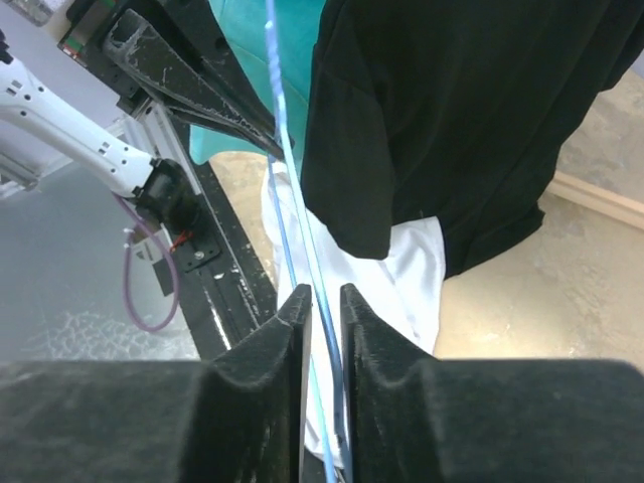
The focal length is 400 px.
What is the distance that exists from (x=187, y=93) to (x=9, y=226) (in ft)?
2.541

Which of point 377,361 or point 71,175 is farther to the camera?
point 71,175

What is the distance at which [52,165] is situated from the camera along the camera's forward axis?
31.11 inches

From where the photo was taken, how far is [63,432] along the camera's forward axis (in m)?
0.031

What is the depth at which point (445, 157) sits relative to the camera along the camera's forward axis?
1.628 ft

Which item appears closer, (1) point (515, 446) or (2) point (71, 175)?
(1) point (515, 446)

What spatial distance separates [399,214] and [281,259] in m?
0.201

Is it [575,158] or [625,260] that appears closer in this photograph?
[625,260]

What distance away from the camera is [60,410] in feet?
0.104

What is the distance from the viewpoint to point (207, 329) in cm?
61.3

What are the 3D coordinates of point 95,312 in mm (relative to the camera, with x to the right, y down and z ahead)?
(-392, 110, 657)

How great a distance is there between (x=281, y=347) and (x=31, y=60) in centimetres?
80.4

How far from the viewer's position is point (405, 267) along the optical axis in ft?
1.965

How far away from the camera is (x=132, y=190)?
1.772ft

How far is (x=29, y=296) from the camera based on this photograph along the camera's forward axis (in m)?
0.691

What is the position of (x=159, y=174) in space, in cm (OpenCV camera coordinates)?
(-24.2, -10.4, 56.3)

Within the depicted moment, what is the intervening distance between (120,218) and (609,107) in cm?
86.6
